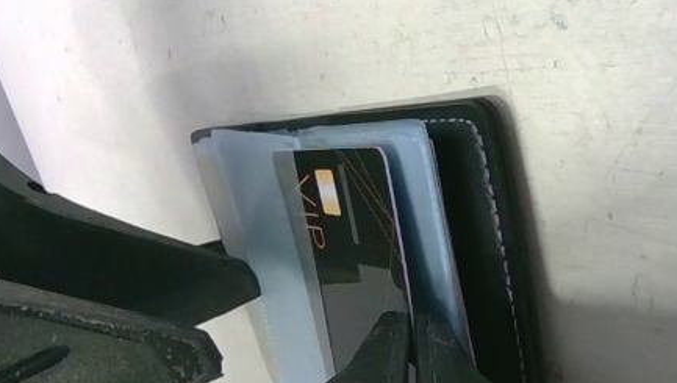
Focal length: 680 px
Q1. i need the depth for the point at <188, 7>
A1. 22.3 cm

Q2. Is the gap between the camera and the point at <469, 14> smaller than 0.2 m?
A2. yes

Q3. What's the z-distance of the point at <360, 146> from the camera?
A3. 14.4 cm

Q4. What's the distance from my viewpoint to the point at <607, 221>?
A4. 10.5 cm

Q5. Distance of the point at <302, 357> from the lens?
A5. 22.0 cm

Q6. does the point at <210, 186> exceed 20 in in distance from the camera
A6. no

